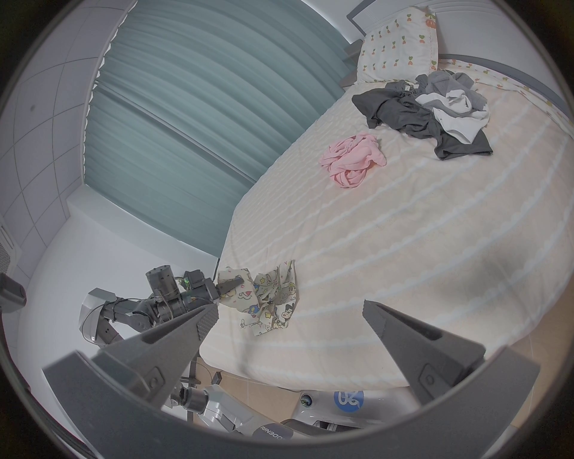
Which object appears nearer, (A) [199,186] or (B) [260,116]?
(B) [260,116]

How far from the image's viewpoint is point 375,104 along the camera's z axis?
39.0 cm

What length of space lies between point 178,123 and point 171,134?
14.7 cm

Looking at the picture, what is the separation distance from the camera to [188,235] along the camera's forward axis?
7.290 ft

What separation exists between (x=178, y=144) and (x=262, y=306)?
1.79m

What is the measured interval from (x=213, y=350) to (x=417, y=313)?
877mm

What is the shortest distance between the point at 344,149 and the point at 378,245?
1.059ft

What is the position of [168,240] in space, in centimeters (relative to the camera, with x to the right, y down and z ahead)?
(-193.4, 16.9, 215.2)

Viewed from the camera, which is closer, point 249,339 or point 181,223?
point 249,339

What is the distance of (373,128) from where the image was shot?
1.582 ft

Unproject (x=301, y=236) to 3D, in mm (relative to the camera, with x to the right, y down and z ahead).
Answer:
(51, 23, 530)

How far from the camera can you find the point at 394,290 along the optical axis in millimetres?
236

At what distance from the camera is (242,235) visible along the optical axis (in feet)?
3.39

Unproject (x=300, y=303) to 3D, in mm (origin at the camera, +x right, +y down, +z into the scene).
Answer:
(37, 195, 390)

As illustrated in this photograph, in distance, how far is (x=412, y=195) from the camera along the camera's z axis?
28.0 centimetres

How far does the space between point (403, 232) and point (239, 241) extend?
3.132 feet

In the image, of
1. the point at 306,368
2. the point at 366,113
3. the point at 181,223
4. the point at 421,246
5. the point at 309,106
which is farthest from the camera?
the point at 181,223

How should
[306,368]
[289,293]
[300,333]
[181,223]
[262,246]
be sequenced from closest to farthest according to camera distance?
[306,368] < [300,333] < [289,293] < [262,246] < [181,223]

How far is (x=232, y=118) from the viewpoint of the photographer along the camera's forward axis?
1.23 meters

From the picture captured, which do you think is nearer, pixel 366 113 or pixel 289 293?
pixel 289 293

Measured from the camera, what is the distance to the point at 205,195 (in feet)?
5.85

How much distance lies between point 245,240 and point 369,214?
75.5 cm

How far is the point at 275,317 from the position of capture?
1.342ft
